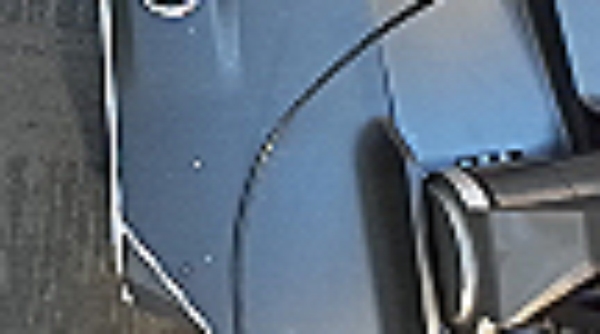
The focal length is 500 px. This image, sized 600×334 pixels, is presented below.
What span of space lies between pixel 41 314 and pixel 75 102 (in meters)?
0.27

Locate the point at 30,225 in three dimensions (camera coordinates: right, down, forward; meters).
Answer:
(-0.341, 0.074, 0.683)

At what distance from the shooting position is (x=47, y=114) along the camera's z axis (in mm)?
685

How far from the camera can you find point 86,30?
2.260 ft

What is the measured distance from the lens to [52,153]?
2.250 feet

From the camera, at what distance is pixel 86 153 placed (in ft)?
2.27

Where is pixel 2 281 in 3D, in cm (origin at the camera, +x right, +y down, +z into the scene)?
(-37.0, 14.3, 67.8)

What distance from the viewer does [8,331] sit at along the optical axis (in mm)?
678

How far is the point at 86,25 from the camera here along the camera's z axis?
0.69 meters

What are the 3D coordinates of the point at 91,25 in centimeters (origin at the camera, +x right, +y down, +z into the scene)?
(-27.2, -18.8, 68.8)

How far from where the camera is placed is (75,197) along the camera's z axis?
689mm

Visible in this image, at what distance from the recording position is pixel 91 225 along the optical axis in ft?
2.27

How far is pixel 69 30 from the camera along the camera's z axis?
686 millimetres
